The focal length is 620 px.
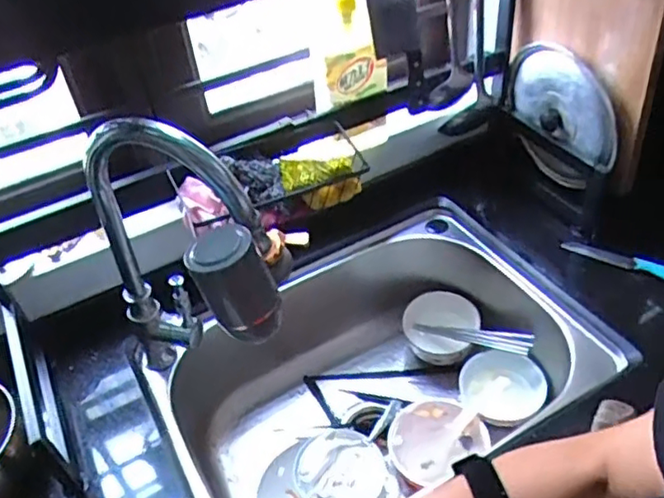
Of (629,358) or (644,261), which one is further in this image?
(644,261)

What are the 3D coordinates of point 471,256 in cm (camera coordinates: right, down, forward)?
(22.5, 1.3, 99.9)

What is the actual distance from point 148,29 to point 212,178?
0.296m

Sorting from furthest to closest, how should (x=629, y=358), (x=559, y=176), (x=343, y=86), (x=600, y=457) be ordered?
(x=559, y=176)
(x=343, y=86)
(x=629, y=358)
(x=600, y=457)

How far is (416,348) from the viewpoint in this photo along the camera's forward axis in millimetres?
1029

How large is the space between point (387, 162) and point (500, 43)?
250 millimetres

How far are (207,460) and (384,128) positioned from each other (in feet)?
1.852

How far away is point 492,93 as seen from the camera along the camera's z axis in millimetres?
989

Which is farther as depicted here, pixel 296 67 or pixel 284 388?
pixel 284 388

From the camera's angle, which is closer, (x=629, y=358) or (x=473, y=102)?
(x=629, y=358)

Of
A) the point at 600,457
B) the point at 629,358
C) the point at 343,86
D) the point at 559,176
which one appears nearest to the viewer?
the point at 600,457

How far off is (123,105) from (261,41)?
1.004 feet

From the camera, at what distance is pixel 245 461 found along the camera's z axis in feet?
3.048

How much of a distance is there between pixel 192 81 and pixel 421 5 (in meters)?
0.381

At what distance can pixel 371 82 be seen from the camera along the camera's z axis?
880 mm

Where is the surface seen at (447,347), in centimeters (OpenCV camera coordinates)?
(18.7, 16.0, 100.3)

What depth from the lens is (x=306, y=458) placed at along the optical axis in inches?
35.91

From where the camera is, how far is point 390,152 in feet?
3.259

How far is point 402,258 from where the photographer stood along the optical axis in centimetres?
103.5

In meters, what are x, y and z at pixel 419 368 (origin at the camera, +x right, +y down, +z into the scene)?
(0.147, 0.200, 1.036)

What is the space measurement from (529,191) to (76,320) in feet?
2.366

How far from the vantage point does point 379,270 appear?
1046 mm

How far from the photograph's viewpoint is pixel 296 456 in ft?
3.039
